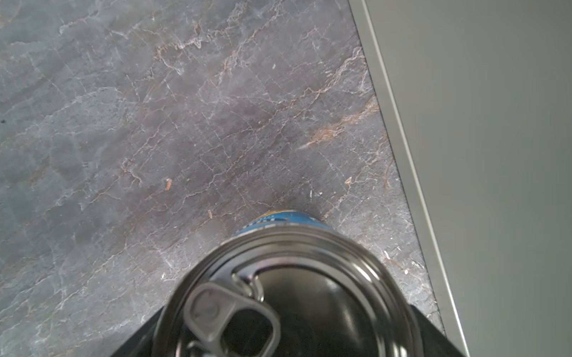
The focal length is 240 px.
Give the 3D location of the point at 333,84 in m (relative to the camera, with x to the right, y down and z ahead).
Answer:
(0.038, -0.070, 0.193)

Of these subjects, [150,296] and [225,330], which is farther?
[150,296]

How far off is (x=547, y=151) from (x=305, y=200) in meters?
0.19

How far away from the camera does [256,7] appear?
7.76 inches

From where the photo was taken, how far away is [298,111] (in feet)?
0.63

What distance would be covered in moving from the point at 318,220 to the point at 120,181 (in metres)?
0.16

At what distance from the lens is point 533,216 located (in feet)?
0.60

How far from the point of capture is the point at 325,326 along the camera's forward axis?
7.7cm

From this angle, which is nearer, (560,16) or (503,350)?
(503,350)

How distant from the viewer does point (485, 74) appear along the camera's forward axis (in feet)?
0.63

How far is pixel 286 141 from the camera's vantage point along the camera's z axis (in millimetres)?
190

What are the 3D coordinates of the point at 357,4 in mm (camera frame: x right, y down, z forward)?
(57, -130, 194)

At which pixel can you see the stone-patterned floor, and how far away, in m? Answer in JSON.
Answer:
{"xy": [125, 125], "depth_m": 0.190}

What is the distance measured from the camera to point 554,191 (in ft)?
0.61

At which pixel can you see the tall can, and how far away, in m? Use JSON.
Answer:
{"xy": [287, 311], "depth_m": 0.078}

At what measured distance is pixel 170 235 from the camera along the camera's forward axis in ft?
0.60

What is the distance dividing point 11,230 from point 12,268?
2.7cm

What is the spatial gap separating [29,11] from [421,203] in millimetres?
342

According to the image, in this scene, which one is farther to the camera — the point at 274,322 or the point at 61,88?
the point at 61,88
